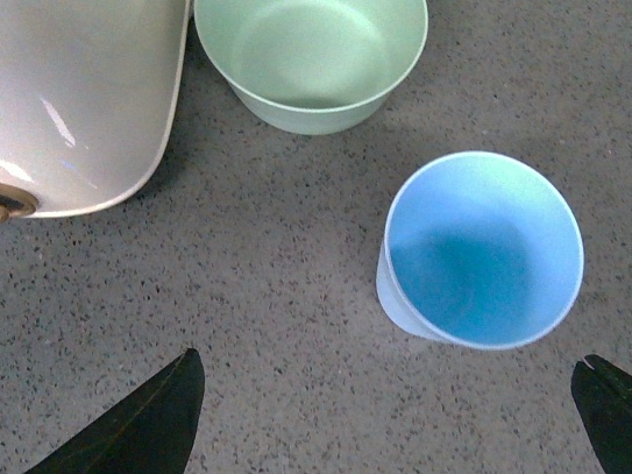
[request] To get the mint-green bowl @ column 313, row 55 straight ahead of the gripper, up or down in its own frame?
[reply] Go up.
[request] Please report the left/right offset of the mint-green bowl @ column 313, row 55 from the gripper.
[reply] 26 mm to the left, roughly.
